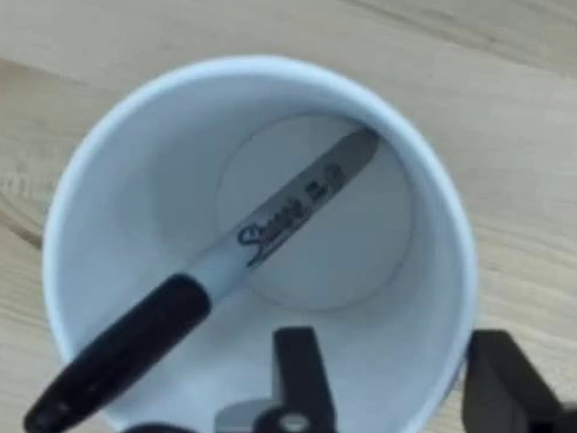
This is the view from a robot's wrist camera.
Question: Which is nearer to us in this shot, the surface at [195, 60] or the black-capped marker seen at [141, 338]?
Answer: Comparing the surface at [195, 60] with the black-capped marker seen at [141, 338], the nearer to the camera is the black-capped marker seen at [141, 338].

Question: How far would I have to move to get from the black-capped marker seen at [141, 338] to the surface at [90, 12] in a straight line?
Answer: Measured in 3D, the distance from the black-capped marker seen at [141, 338] to the surface at [90, 12] is 14.3 cm.

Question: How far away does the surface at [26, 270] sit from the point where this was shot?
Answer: From where the picture was taken, the surface at [26, 270] is about 29.3 cm away.

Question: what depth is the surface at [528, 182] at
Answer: In this image, the depth of the surface at [528, 182] is roughly 27.4 cm.

